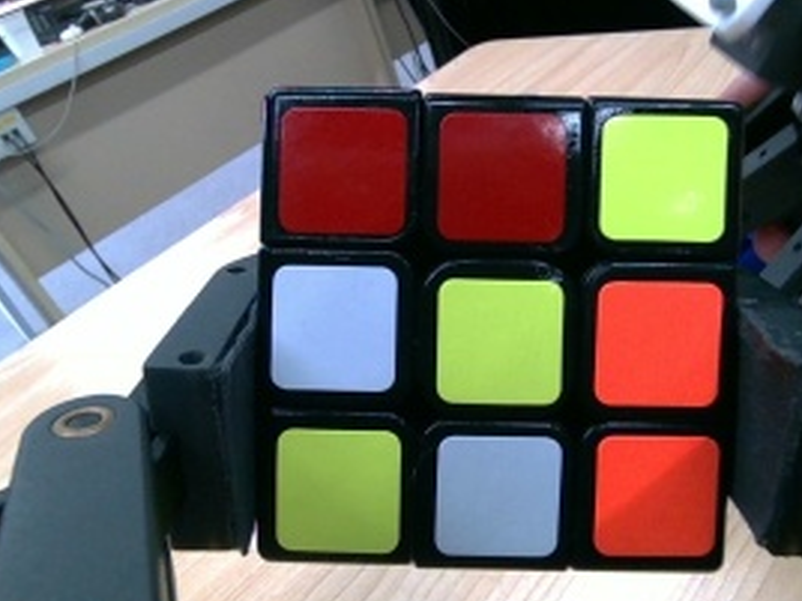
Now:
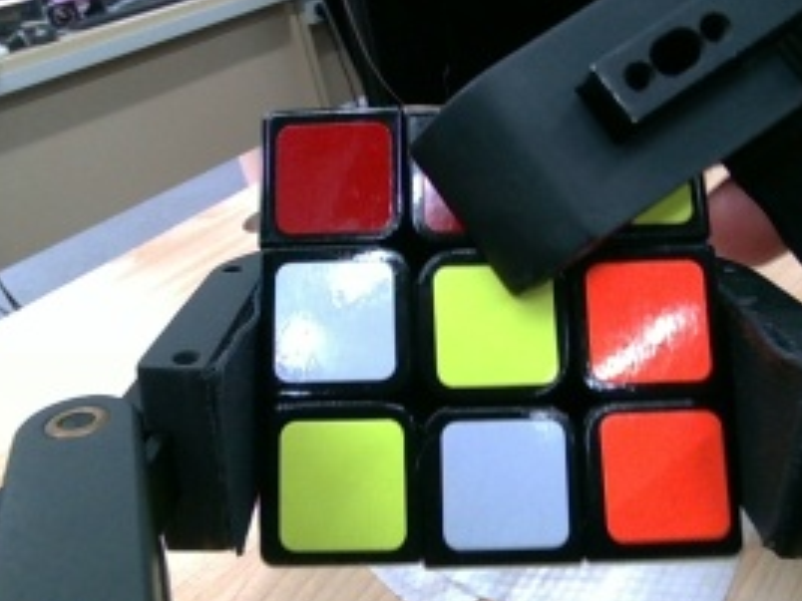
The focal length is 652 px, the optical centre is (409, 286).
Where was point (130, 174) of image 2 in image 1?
[204, 142]
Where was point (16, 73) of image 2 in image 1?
[92, 51]
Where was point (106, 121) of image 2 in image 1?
[178, 91]
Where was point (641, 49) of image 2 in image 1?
moved
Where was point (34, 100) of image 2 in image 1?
[110, 76]
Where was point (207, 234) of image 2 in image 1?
hidden
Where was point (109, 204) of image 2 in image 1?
[187, 173]
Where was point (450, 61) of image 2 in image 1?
out of view
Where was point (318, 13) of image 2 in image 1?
out of view
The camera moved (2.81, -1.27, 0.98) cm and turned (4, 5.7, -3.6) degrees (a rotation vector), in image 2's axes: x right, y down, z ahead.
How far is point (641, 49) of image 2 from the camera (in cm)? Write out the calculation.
Same point in image 1: it moved, so can't triangulate
Estimated depth ≈ 7.0 cm
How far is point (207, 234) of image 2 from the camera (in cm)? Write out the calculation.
Same point in image 1: hidden, so can't triangulate
Estimated depth ≈ 51.8 cm
